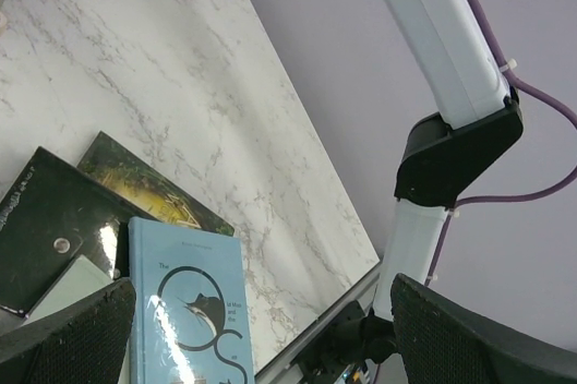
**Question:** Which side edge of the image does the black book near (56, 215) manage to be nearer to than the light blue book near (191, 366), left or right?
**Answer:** Left

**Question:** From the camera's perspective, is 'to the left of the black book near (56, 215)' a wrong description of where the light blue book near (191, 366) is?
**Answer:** Yes

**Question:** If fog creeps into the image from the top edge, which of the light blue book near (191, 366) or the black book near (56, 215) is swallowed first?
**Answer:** The black book

